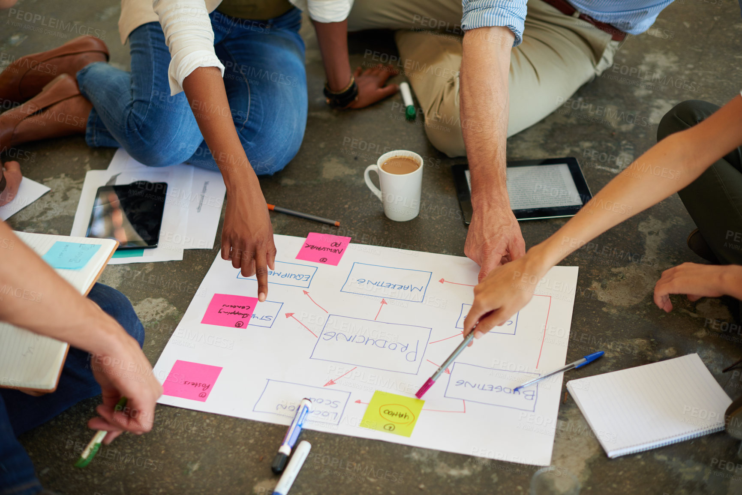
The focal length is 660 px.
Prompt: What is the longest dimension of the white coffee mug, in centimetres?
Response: 11cm

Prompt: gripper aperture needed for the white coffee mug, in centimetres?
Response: 8cm

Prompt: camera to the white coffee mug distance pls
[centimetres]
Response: 102cm

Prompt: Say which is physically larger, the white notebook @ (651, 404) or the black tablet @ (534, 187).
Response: the black tablet

